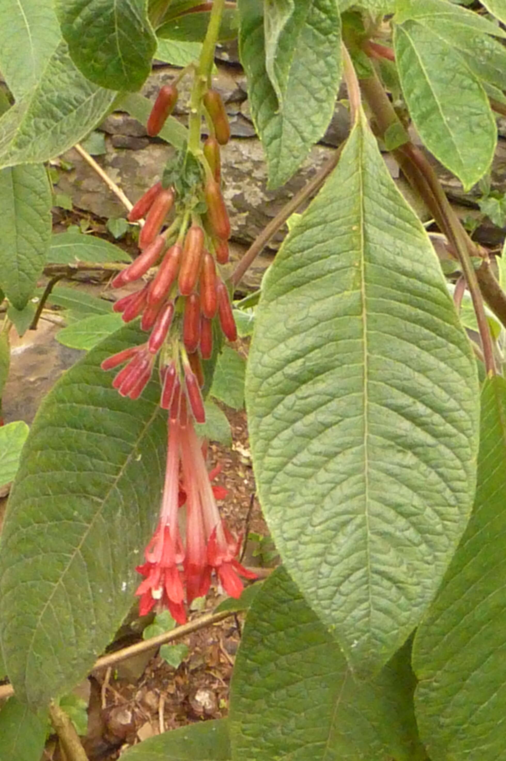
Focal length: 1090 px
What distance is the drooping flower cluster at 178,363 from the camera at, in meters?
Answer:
That's 0.342m.
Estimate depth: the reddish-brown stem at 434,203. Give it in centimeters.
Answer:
Estimated at 39.8cm.
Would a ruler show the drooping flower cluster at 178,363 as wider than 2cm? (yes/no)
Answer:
yes
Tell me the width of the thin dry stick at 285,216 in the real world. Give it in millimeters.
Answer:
4mm wide.
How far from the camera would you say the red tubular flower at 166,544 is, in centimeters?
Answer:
That's 37.8cm.
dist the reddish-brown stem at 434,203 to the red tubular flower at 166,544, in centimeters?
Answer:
roughly 15.6cm
